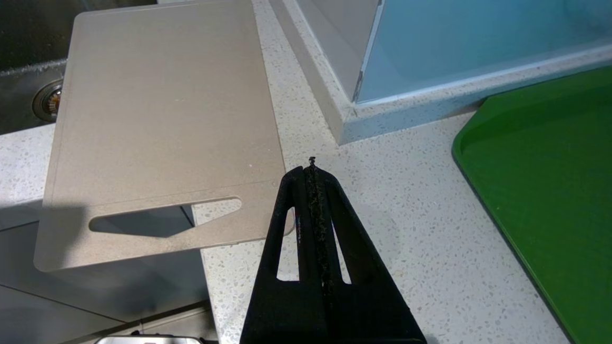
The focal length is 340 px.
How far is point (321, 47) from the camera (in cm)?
35.2
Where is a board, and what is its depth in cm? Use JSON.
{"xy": [164, 125], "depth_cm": 37.7}
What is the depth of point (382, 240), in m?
0.314
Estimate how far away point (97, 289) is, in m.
0.644
